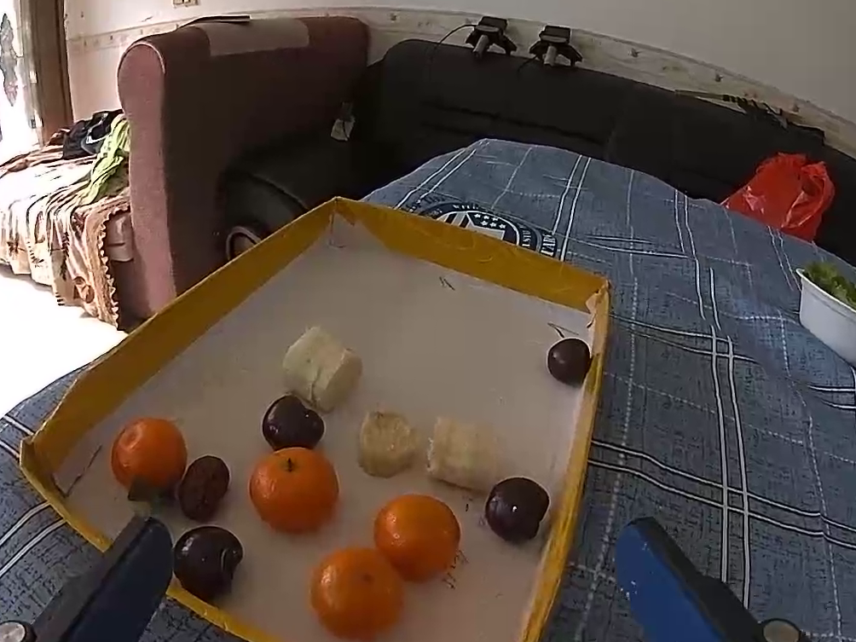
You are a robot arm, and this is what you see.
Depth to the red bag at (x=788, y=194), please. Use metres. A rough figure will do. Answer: 0.90
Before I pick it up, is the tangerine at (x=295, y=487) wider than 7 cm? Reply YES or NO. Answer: NO.
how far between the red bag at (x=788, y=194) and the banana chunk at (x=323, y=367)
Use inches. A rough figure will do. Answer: 47
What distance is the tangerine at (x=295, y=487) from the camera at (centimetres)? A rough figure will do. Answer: 21
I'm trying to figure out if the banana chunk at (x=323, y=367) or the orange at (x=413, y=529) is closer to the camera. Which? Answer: orange
